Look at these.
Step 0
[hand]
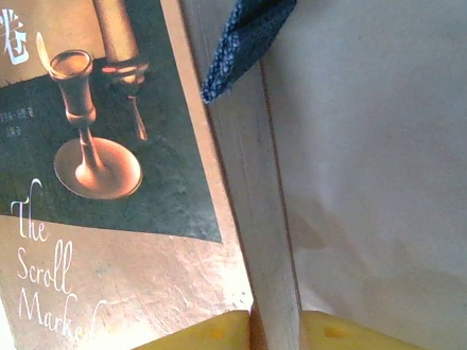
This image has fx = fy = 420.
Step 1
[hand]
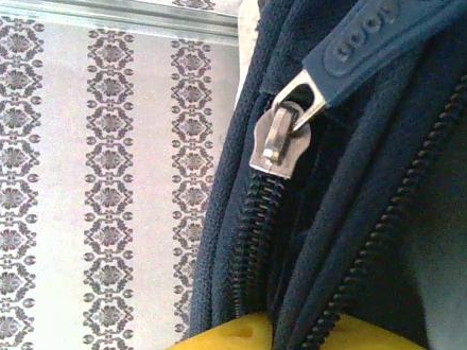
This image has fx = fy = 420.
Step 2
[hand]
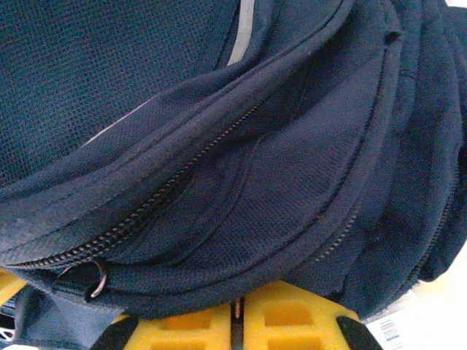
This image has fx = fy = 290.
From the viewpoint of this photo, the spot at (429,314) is 19 cm away.
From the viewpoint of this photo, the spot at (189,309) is 7 cm away.
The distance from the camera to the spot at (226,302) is 7 cm.
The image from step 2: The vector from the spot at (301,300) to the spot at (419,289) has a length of 17 cm.
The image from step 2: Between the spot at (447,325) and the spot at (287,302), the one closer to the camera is the spot at (287,302).
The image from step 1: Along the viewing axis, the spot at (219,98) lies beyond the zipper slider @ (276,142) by 68 cm.
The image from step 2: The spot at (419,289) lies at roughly 19 cm from the camera.
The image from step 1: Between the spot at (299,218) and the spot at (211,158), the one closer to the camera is the spot at (299,218).
